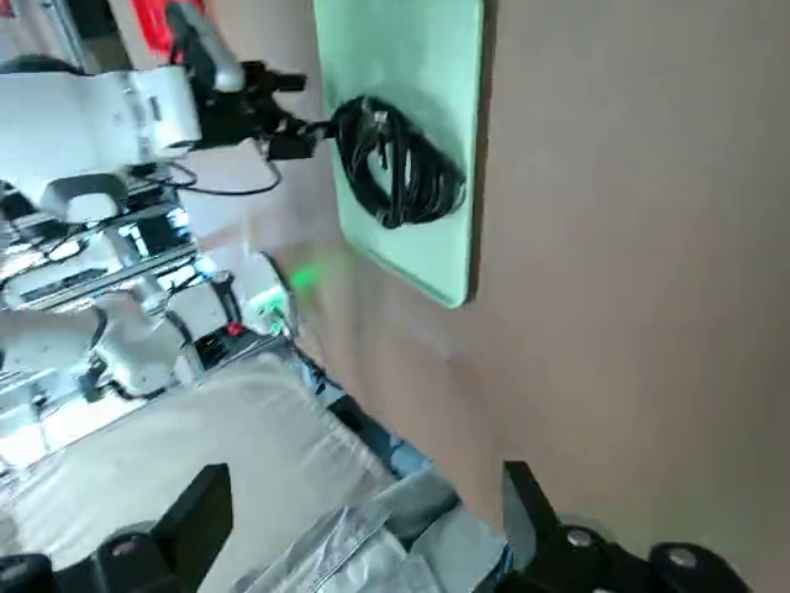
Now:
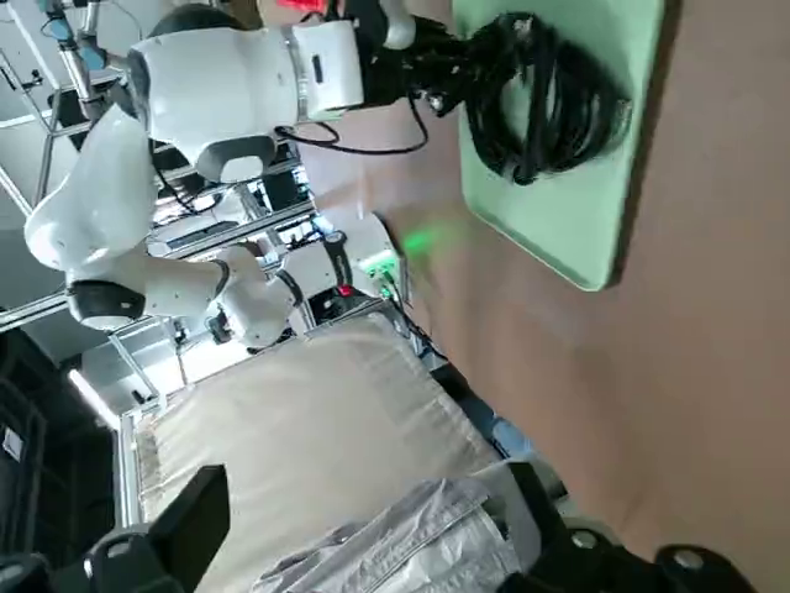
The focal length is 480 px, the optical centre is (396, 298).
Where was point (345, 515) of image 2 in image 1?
[247, 563]
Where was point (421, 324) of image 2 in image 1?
[314, 355]
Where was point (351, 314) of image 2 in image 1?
[240, 356]
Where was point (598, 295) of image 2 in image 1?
[459, 310]
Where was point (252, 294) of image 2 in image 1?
[136, 338]
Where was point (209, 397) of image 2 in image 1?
[83, 460]
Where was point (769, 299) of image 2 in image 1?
[574, 299]
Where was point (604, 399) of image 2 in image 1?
[475, 400]
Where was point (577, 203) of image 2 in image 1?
[435, 234]
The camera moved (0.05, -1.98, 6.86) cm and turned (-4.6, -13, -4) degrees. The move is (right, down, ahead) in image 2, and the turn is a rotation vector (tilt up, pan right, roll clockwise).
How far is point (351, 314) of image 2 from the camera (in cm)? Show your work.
Match in image 1: (240, 356)
Lens distortion: small
Without the rotation = (240, 356) rotated by (4.6, 13, 4) degrees = (352, 309)
Disparity in y = 309 - 314 = -5 px, too small to triangulate
Estimated depth ≈ 209.1 cm
